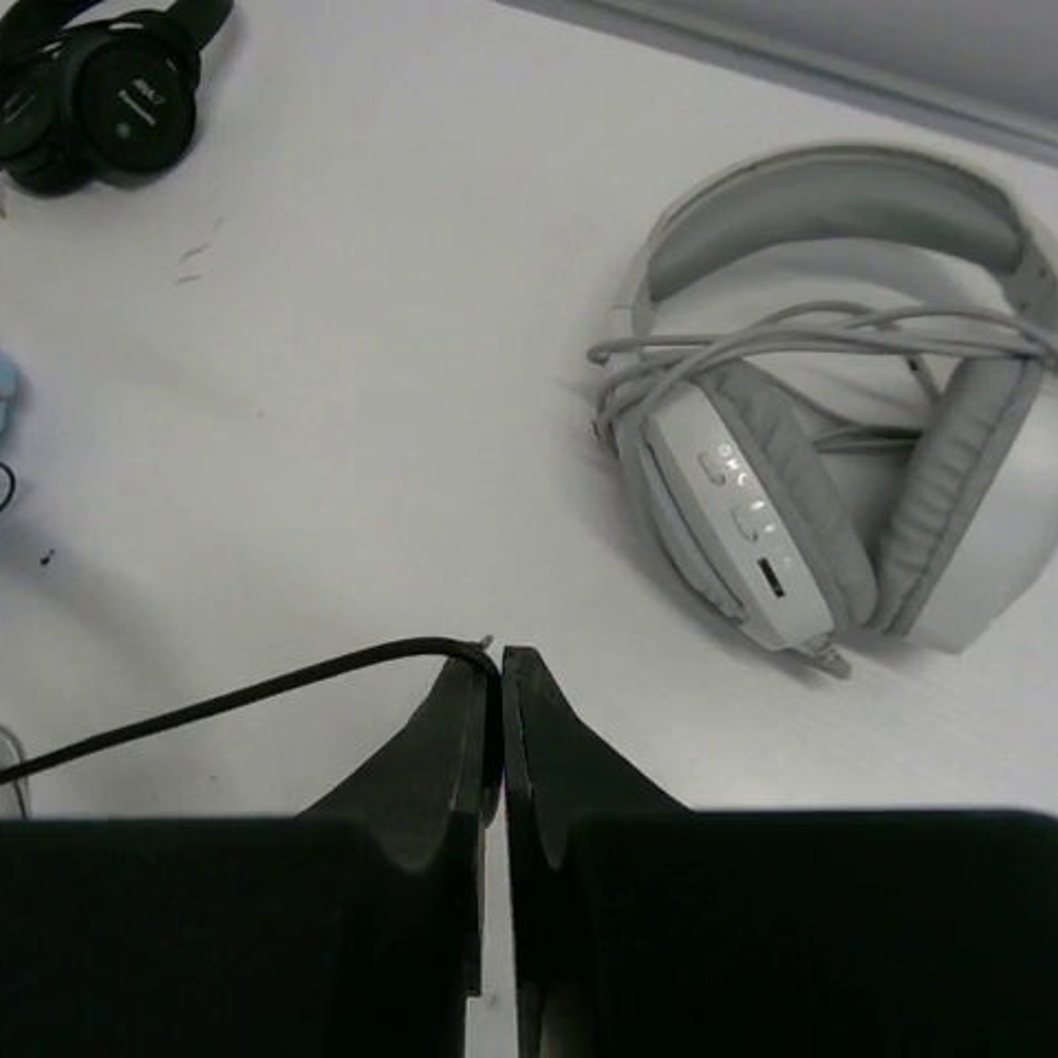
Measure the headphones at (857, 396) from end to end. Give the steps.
Actual size ~ 19.8 cm
Edges: (670, 209), (1037, 577)
Size in pixels = sqrt((1037 - 670)**2 + (577 - 209)**2) = 520 px
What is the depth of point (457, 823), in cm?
7.6
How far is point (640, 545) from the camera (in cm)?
37.4
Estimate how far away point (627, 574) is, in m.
0.370
